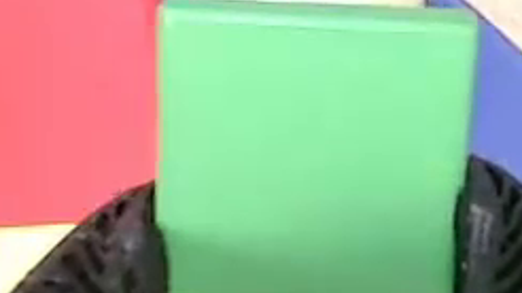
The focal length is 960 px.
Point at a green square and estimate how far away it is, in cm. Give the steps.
Location: (312, 119)
Edges: (160, 145), (465, 160)
Span in the image = sqrt((465 - 160)**2 + (160 - 145)**2) = 305 px
Real span ~ 3.9 cm
Distance from the camera = focal length * real span / span in the image = 960 * 3.9 / 305 = 12.3 cm
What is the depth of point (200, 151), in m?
0.121
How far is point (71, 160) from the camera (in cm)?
14.5
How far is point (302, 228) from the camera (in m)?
0.123
